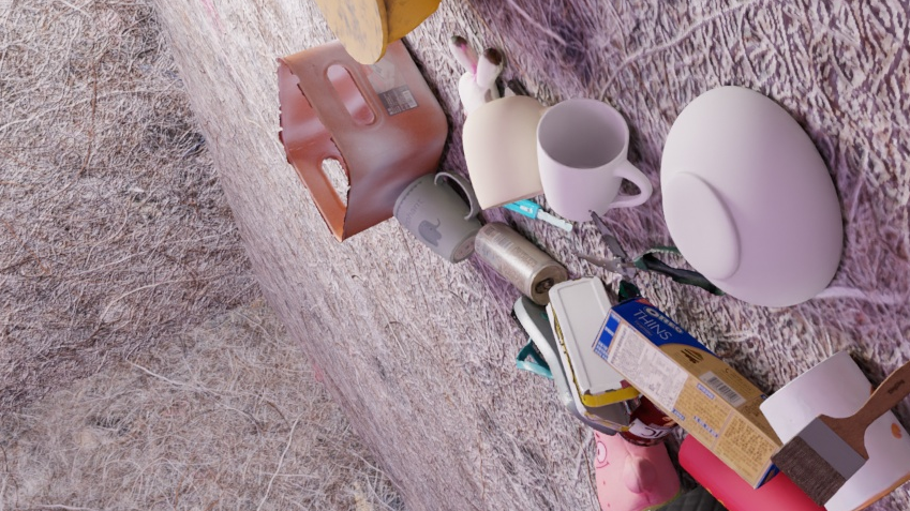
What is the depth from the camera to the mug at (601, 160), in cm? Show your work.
Edges: (569, 99), (602, 215)
Physical size across the line of sight ≈ 10.9 cm
Size in pixels = √((602 − 569)² + (215 − 99)²) = 121 px
Focal length ≈ 980 px
Distance from the camera = focal length × physical size ÷ size in pixels = 980 × 10.9 ÷ 121 = 88.3 cm
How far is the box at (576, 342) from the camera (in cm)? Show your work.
Edges: (571, 280), (616, 431)
Physical size across the line of sight ≈ 16.3 cm
Size in pixels = √((616 − 571)² + (431 − 280)²) = 158 px
Distance from the camera = focal length × physical size ÷ size in pixels = 980 × 16.3 ÷ 158 = 101.1 cm
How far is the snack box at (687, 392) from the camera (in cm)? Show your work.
Edges: (608, 313), (775, 452)
Physical size across the line of sight ≈ 19.8 cm
Size in pixels = √((775 − 608)² + (452 − 313)²) = 217 px
Distance from the camera = focal length × physical size ÷ size in pixels = 980 × 19.8 ÷ 217 = 89.4 cm
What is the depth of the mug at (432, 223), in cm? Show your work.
Edges: (403, 190), (473, 252)
Physical size across the line of sight ≈ 12.4 cm
Size in pixels = √((473 − 403)² + (252 − 190)²) = 94 px
Distance from the camera = focal length × physical size ÷ size in pixels = 980 × 12.4 ÷ 94 = 129.3 cm
